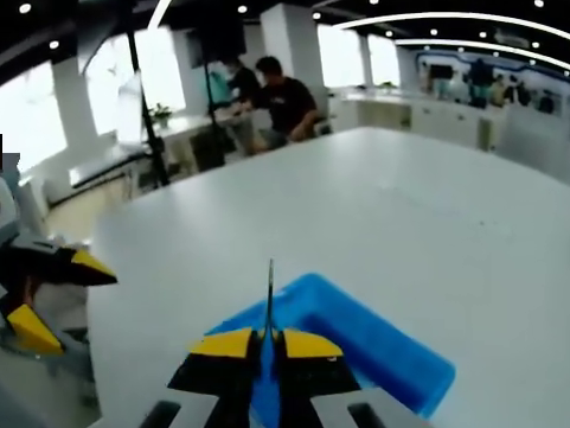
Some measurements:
is the spot at 424,280 further away than 11 cm from cam
Answer yes or no. Yes.
is the spot at 63,147 further away than 580 cm from cam
Answer yes or no. No.
is the spot at 196,31 further away than 69 cm from cam
Answer yes or no. Yes.
is the spot at 354,314 further away than 9.5 cm from cam
Answer yes or no. Yes.
is the spot at 269,71 further away than 350 cm from cam
Answer yes or no. No.
